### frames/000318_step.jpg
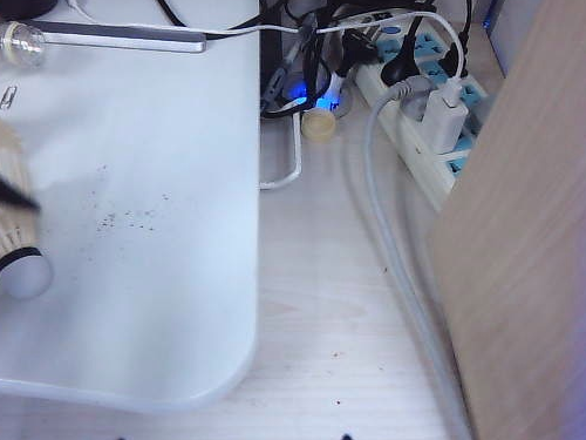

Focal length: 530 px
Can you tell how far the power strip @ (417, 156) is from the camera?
46 centimeters from the camera.
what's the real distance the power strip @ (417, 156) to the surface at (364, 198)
Around 6 centimeters, point to point.
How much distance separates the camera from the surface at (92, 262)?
Somewhere near 33 centimeters.
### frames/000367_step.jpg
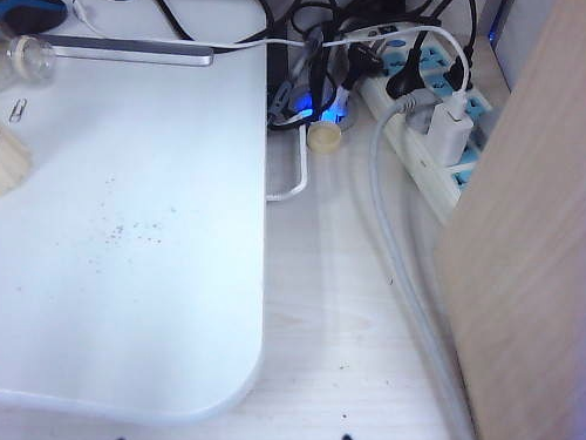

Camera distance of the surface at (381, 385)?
The surface at (381, 385) sits about 36 centimeters away.
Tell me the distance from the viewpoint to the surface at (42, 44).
Approximately 43 centimeters.
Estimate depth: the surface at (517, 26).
I'd say 58 centimeters.
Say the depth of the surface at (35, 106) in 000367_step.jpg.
43 centimeters or so.
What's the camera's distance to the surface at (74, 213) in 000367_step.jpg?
The depth is 36 centimeters.
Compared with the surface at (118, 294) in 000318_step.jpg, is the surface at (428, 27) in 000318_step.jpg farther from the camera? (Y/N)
Y
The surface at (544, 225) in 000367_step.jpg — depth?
I'd estimate 27 centimeters.
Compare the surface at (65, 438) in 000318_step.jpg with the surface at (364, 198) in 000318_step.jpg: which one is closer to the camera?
The surface at (65, 438) in 000318_step.jpg, it seems.
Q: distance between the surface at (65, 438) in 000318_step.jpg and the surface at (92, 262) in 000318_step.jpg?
It's about 11 centimeters.
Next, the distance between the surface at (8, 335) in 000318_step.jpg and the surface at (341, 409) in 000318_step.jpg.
roughly 20 centimeters
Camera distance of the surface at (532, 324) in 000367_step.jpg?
The depth is 28 centimeters.
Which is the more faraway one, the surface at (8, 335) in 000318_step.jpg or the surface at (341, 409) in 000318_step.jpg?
The surface at (341, 409) in 000318_step.jpg is further.
